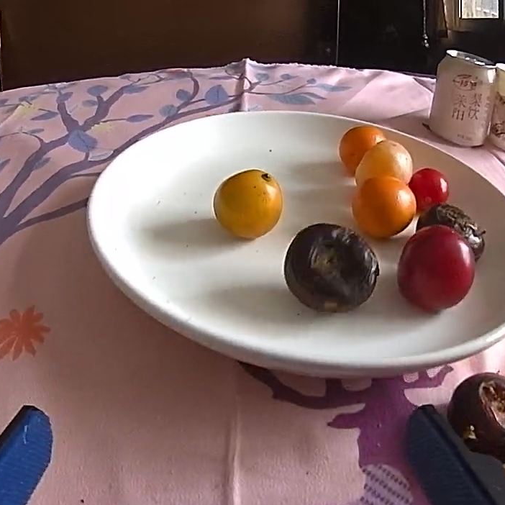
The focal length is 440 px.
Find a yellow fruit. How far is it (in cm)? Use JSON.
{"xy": [247, 203], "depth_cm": 22.7}
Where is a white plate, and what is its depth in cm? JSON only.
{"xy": [215, 288], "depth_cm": 21.8}
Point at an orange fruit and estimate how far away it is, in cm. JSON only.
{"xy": [359, 139], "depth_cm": 29.2}
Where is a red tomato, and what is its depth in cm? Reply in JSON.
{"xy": [434, 272], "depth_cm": 18.9}
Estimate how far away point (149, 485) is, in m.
0.15
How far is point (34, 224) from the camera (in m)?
0.27
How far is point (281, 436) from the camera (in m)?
0.17
